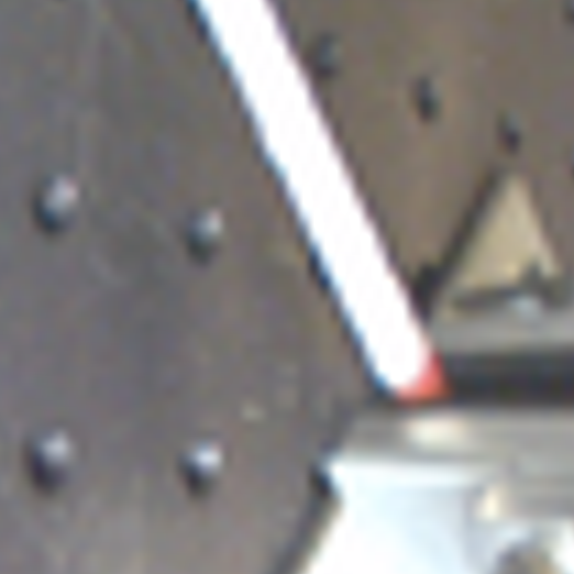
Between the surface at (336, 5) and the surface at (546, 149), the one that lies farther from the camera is the surface at (546, 149).
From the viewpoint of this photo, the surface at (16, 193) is 0.140 m away.
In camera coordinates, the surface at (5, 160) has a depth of 0.139 m.
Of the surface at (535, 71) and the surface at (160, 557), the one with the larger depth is the surface at (535, 71).
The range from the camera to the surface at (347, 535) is 0.171 m.
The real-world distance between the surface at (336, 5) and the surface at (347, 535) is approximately 0.062 m.
